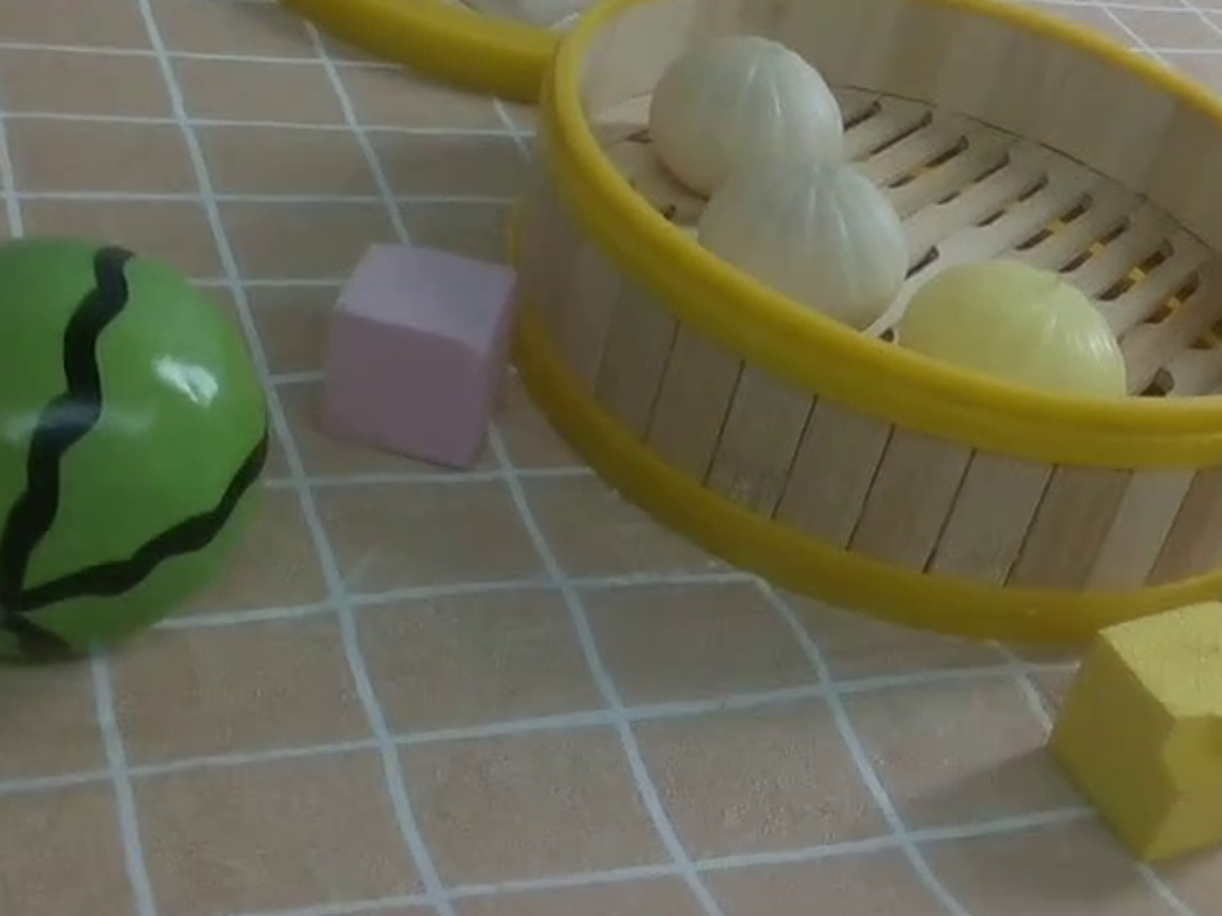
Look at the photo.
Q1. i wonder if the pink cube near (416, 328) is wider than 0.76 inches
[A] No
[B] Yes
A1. B

